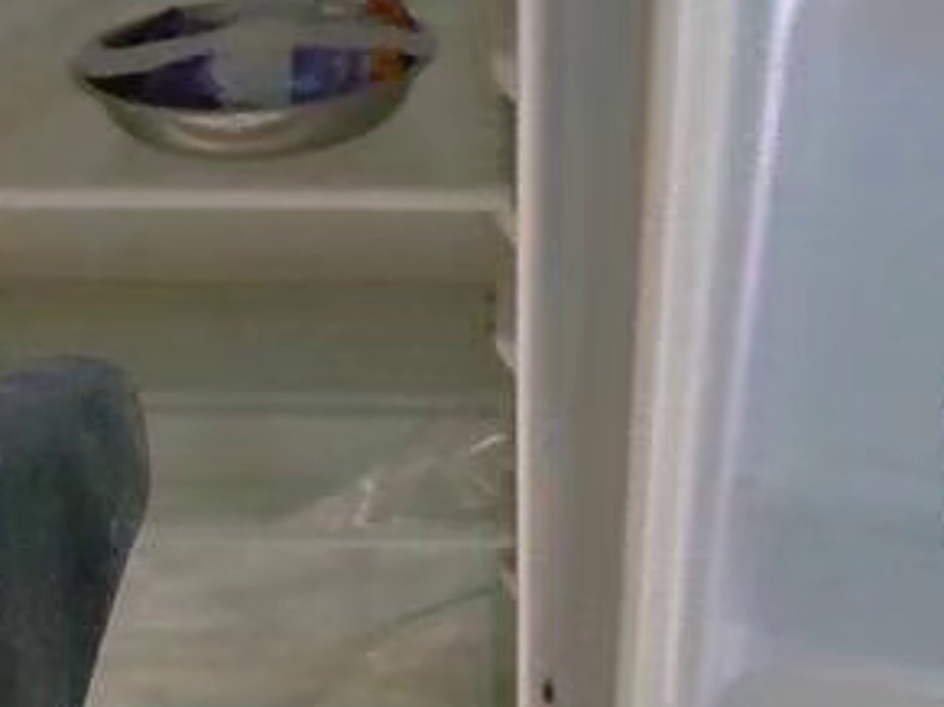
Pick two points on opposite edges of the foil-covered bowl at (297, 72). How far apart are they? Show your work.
True size ≈ 14.5 cm
Edges: (91, 95), (433, 57)
Apparent size = √((433 - 91)² + (95 - 57)²) = 344 px
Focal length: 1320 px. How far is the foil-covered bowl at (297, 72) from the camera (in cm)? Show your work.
Distance = focal length · true size / apparent size = 1320 · 14.5 / 344 = 55.6 cm
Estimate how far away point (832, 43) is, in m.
0.28
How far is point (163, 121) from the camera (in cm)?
54.1
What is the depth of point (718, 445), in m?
0.30
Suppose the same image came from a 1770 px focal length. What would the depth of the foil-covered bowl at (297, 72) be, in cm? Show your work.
Distance = focal length · true size / apparent size = 1770 · 14.5 / 344 = 74.6 cm
